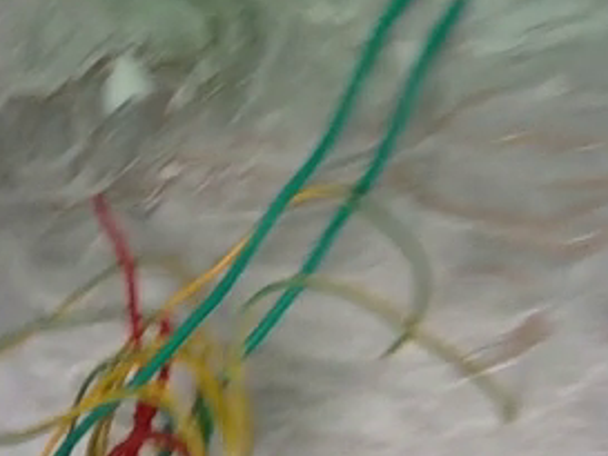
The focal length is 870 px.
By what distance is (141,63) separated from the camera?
270mm

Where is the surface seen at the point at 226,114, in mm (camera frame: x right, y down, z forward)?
(-22, -32, 246)

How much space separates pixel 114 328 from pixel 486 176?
132 millimetres

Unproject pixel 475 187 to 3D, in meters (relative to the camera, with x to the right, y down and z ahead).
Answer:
(0.038, -0.009, 0.198)

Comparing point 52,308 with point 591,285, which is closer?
point 591,285

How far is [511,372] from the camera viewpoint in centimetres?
19.0

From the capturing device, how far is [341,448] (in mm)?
216

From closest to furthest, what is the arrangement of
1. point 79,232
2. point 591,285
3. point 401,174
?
point 591,285 → point 401,174 → point 79,232

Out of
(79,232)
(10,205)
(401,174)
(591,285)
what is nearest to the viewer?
(591,285)

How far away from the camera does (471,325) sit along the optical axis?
19.6 cm

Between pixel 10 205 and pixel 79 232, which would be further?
pixel 10 205

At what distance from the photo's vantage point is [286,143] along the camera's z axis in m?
0.23

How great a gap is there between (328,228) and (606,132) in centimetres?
7.1

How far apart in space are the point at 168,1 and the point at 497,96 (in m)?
0.12

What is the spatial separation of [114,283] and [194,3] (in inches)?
3.55

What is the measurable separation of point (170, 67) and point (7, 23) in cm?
9.5

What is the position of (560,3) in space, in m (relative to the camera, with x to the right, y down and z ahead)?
(0.053, -0.047, 0.188)

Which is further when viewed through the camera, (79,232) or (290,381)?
(79,232)

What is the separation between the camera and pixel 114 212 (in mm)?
274

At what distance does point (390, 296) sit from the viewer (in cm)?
21.0

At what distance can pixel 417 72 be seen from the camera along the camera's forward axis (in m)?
0.21

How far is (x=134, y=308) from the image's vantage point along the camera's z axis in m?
0.26

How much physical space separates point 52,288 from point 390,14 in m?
0.15
